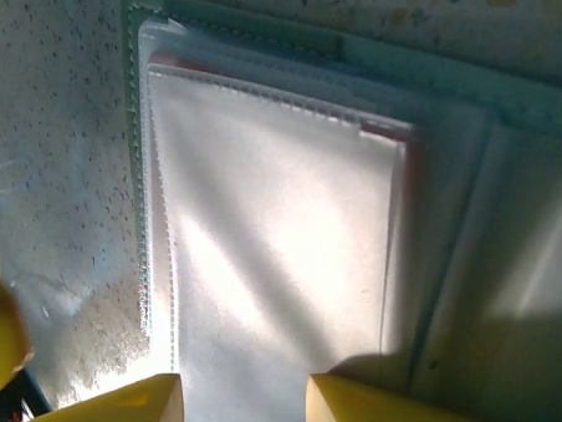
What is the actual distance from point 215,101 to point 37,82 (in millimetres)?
131

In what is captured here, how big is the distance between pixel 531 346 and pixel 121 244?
0.130m

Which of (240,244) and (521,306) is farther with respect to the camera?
(240,244)

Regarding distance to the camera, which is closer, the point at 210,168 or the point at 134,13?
the point at 210,168

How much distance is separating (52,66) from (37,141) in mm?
47

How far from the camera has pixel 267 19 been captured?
0.087 meters

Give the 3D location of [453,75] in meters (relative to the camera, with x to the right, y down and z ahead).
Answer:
(0.022, -0.018, 0.066)

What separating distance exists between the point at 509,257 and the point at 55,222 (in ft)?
0.644

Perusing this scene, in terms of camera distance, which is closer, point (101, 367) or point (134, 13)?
point (134, 13)

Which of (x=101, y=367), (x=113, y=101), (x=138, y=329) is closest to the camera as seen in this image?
(x=113, y=101)

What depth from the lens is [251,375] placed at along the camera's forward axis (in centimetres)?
10.8

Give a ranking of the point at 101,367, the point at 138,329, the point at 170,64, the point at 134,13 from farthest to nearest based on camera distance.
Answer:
the point at 101,367 > the point at 138,329 > the point at 134,13 > the point at 170,64

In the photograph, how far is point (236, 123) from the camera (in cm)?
8.4

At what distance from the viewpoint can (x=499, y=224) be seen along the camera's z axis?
65 mm

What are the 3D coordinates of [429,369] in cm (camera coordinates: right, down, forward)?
(2.3, 2.5, 7.8)

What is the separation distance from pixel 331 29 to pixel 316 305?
4.6 centimetres

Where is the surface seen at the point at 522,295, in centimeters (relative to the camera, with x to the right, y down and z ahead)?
(3.2, 1.1, 6.7)

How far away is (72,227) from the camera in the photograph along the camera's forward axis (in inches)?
7.72

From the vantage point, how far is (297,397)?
99 mm

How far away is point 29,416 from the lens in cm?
39.2

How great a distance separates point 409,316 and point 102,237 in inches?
5.14

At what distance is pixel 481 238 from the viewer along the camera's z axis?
67mm

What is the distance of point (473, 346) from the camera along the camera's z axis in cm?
7.3
